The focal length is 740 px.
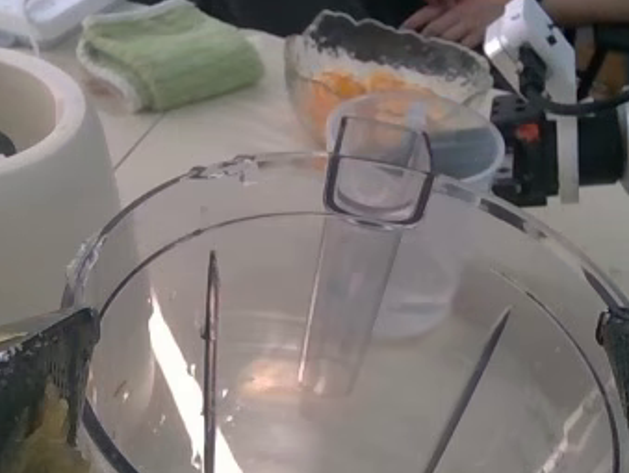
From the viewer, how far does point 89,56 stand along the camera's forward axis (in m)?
0.59

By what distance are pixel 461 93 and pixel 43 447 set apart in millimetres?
559

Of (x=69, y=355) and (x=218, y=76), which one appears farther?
(x=218, y=76)

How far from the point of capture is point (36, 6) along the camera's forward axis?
2.071ft

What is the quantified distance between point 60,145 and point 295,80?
13.85 inches

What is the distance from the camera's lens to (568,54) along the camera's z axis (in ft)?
1.41

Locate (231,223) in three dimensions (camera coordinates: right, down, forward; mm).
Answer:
(-24, -4, 207)

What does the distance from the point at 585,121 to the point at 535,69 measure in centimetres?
4.3

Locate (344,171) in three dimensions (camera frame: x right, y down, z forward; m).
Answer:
(0.008, -0.018, 0.213)

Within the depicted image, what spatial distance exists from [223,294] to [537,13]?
28.9 cm

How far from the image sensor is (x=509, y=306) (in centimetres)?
20.2

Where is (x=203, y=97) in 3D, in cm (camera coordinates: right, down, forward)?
(-9.1, -11.3, 60.0)

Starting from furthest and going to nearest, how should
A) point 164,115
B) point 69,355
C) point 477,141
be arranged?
point 164,115, point 477,141, point 69,355

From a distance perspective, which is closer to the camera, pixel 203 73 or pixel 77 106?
pixel 77 106

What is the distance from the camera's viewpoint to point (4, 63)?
0.945ft

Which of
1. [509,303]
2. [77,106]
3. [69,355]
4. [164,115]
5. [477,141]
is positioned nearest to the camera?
[69,355]

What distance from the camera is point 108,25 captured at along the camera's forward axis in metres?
0.60

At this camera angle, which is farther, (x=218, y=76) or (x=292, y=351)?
(x=218, y=76)

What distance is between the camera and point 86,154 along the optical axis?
0.26m

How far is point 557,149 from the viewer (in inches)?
16.58

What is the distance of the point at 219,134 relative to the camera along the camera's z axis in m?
0.57

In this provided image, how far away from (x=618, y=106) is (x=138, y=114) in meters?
0.34

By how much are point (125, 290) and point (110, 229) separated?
0.061 ft
